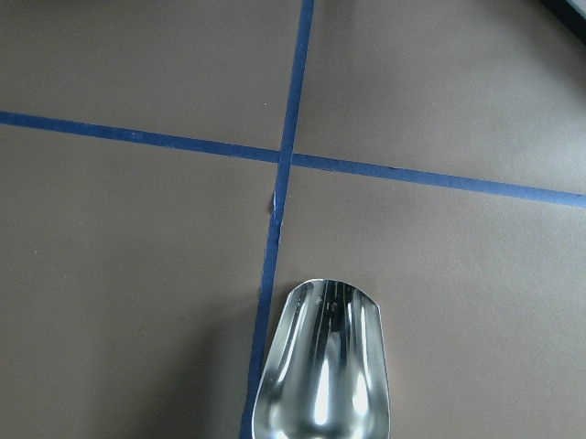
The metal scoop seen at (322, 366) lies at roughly 12.3 in from the camera.
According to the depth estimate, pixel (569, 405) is 13.5 in from the camera.
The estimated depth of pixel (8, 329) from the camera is 13.0 in.
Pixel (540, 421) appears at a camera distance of 13.5 in.
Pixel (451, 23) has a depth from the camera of 14.0 in.
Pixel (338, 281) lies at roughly 13.2 in from the camera.
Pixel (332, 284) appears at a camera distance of 13.1 in.
